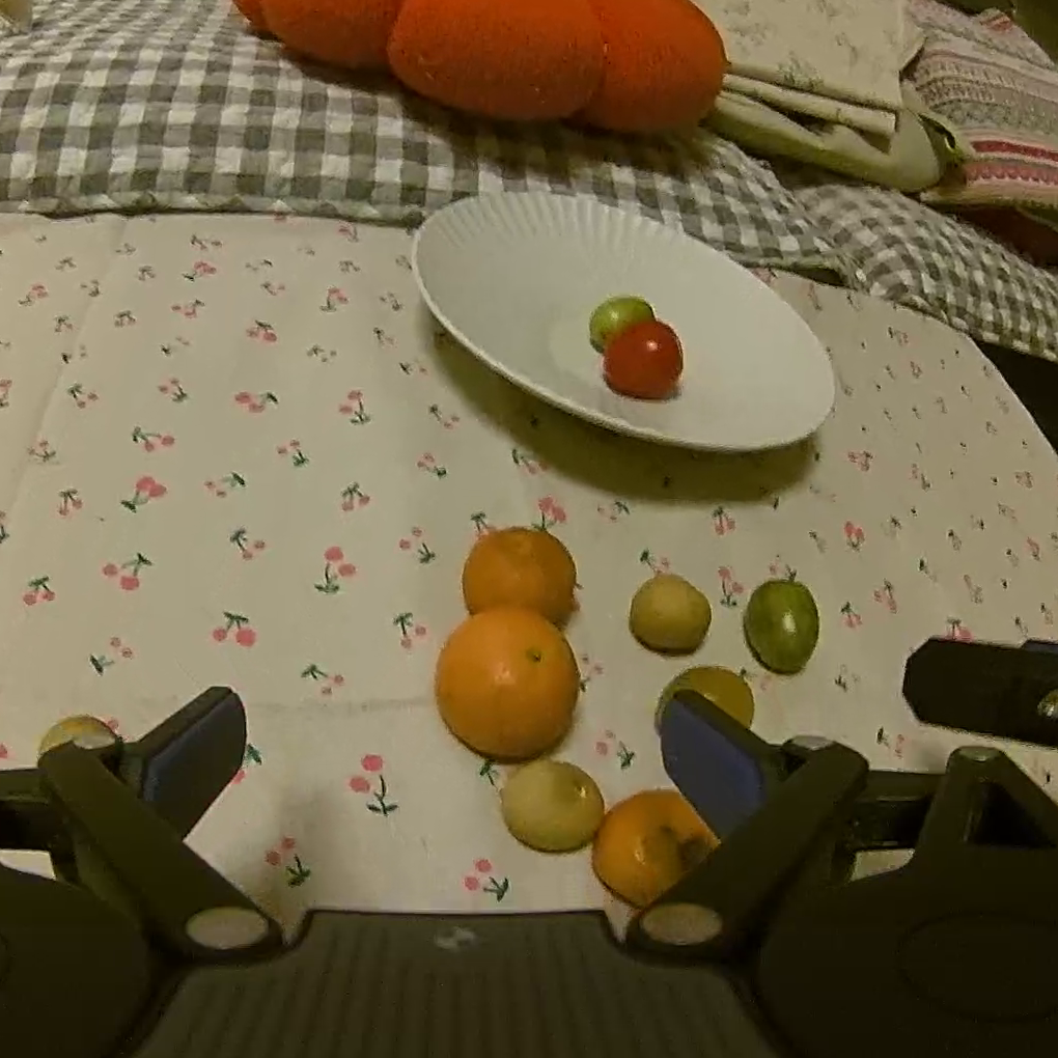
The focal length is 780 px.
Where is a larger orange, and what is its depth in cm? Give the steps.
Location: (506, 675)
Endpoints: (507, 607), (507, 760)
Size in the image = 760 - 607 = 153 px
Actual size ≈ 4.4 cm
Depth = focal length × actual size / size in the image = 780 × 4.4 / 153 = 22.4 cm
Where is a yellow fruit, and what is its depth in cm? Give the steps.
Location: (668, 610)
Endpoints: (658, 651), (682, 578)
Size in the image = √((682 - 658)² + (651 - 578)²) = 77 px
Actual size ≈ 2.6 cm
Depth = focal length × actual size / size in the image = 780 × 2.6 / 77 = 26.3 cm
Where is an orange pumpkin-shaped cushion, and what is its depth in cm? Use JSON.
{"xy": [501, 34], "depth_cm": 37.8}
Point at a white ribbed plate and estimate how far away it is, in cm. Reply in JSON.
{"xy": [512, 273], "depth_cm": 38.4}
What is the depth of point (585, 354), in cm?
37.2
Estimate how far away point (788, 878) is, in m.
0.069
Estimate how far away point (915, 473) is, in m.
0.376
